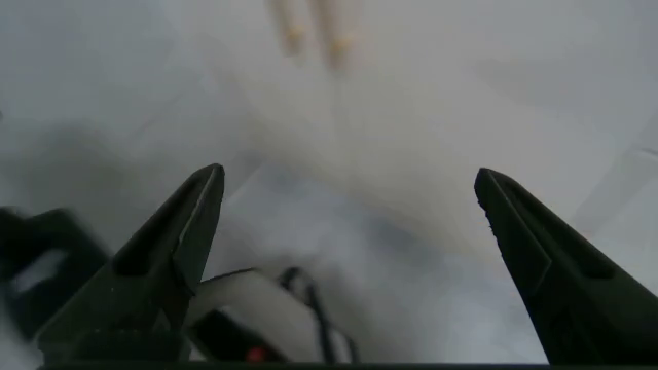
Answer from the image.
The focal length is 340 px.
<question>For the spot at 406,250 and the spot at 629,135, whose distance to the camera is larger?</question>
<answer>The spot at 406,250.</answer>
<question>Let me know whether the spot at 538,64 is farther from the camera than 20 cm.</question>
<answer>Yes.</answer>
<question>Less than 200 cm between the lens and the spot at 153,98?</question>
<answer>Yes.</answer>
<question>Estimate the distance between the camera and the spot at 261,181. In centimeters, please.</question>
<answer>Approximately 117.8 cm.</answer>
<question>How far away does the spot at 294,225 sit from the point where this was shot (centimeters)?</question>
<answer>Approximately 112.7 cm.</answer>
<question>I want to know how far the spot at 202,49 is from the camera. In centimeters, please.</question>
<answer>Approximately 78.6 cm.</answer>
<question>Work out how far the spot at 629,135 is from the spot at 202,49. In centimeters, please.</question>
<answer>Approximately 79.8 cm.</answer>
